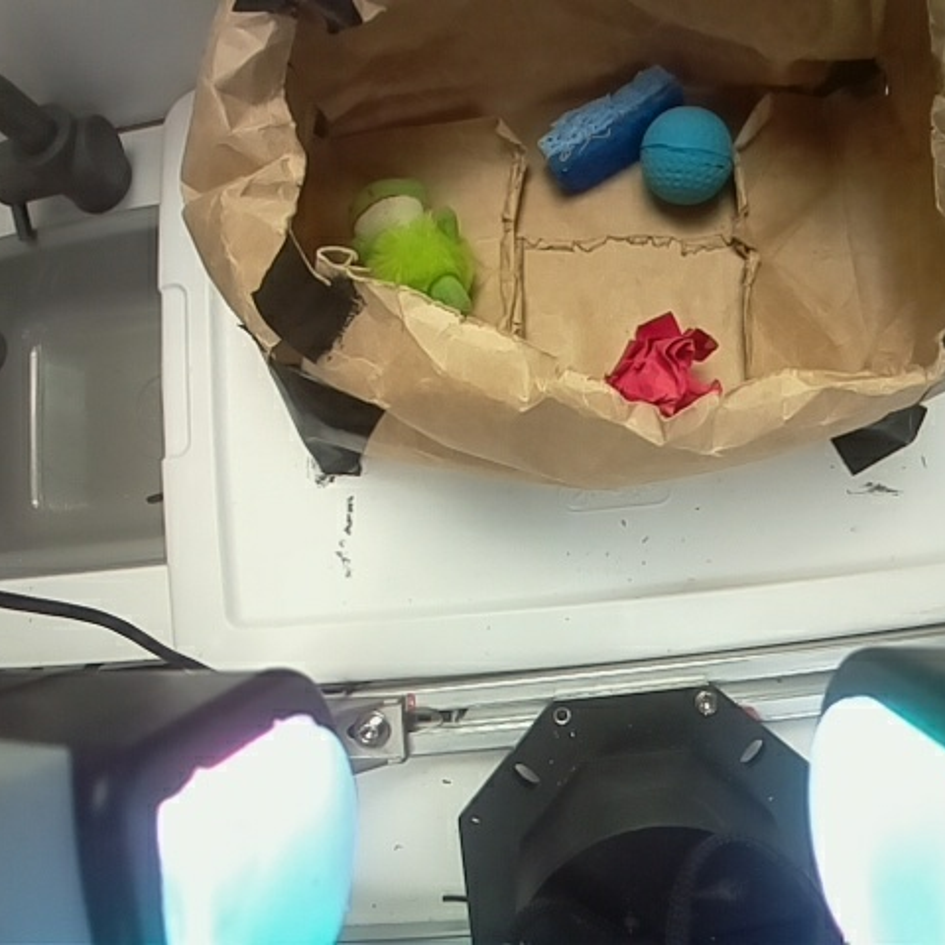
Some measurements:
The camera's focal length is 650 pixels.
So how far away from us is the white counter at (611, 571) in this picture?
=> 11.3 inches.
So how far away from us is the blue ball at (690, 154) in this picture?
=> 10.4 inches.
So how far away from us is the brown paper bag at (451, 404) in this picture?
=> 7.1 inches.
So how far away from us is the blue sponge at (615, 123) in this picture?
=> 11.0 inches.
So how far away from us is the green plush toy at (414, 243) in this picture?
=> 10.6 inches.
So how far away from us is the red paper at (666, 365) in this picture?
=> 10.1 inches.
